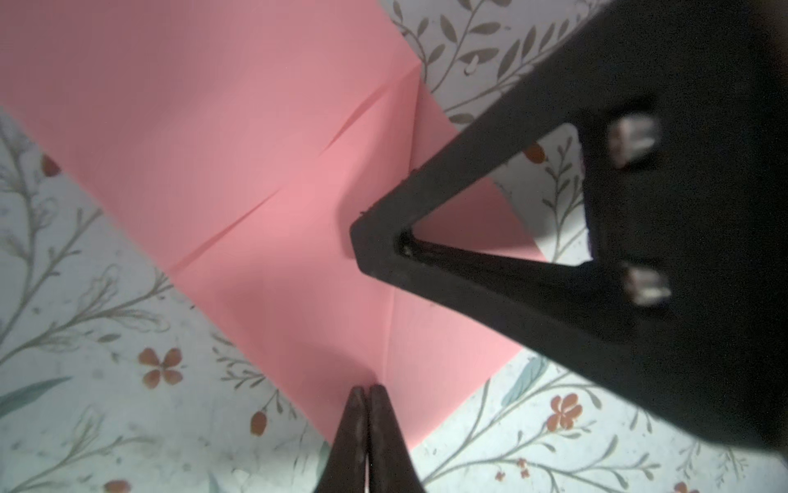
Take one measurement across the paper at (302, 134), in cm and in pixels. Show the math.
Actual size ≈ 10.0 cm
Edge pixels: (165, 270), (401, 38)
Size in pixels = √((401 - 165)² + (270 - 38)²) = 331 px
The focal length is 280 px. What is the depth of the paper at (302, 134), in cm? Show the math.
Depth = focal length · actual size / size in pixels = 280 · 10.0 / 331 = 8.5 cm
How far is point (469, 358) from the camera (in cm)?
10.1
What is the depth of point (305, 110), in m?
0.085
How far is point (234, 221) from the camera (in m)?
0.086
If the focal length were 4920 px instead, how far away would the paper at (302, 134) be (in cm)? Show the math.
Depth = focal length · actual size / size in pixels = 4920 · 10.0 / 331 = 148.6 cm
